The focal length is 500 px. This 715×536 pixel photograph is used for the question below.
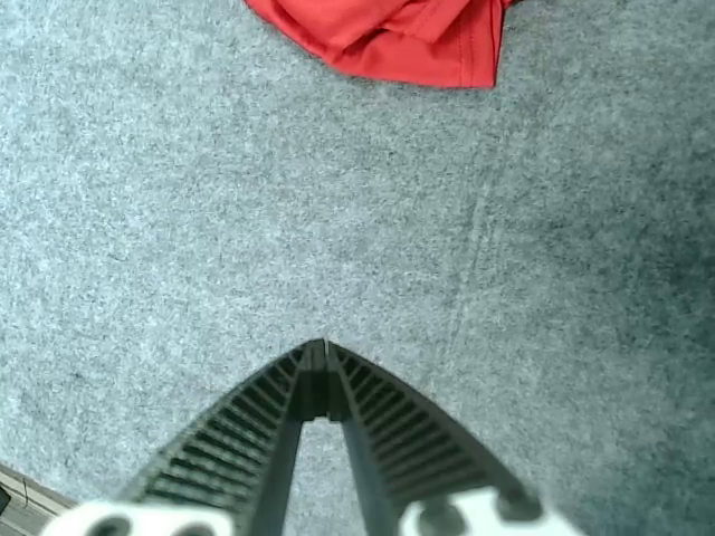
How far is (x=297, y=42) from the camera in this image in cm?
29.2

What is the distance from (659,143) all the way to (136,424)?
1.080ft

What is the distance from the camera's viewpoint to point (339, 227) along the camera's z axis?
0.934 ft

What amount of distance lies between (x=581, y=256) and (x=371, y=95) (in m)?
0.14

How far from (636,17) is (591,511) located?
24.2 cm

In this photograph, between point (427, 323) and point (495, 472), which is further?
point (427, 323)

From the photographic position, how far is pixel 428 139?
0.27m

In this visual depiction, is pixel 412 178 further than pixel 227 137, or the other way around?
pixel 227 137

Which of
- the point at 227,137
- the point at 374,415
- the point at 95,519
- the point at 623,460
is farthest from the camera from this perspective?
the point at 227,137

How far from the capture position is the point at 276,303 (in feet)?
0.96

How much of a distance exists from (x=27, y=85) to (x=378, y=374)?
362 mm

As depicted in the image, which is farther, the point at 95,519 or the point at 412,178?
the point at 412,178

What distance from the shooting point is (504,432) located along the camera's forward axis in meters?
0.26

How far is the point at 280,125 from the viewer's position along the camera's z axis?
0.976 ft

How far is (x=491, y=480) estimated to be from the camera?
0.273 feet

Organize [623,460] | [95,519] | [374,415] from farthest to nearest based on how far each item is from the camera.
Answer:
[623,460] > [374,415] > [95,519]

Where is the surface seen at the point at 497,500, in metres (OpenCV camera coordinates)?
(0.022, 0.036, 0.078)

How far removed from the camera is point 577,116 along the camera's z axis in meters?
0.25

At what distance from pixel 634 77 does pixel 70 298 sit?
0.35 meters

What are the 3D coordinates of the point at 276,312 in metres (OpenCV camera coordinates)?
(-0.046, 0.025, 0.292)

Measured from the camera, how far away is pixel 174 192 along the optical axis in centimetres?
31.4

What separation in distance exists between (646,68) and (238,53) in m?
0.22

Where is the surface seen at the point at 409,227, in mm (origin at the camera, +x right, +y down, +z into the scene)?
(30, -23, 274)
